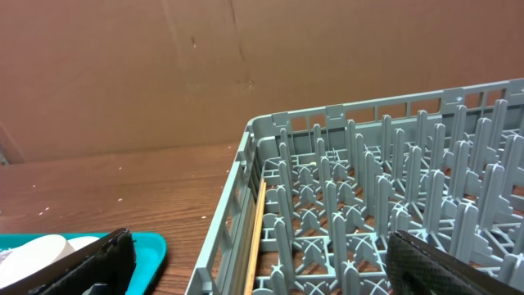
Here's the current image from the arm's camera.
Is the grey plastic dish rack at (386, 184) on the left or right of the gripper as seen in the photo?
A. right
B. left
A. right
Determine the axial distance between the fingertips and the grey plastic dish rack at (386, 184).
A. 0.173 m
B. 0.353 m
A. 0.173 m
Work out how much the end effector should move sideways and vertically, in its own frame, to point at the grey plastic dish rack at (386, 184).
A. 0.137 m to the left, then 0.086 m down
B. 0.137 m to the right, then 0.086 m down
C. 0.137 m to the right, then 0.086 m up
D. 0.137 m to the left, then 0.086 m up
B. 0.137 m to the right, then 0.086 m down
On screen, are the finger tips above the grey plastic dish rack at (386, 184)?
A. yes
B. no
B. no
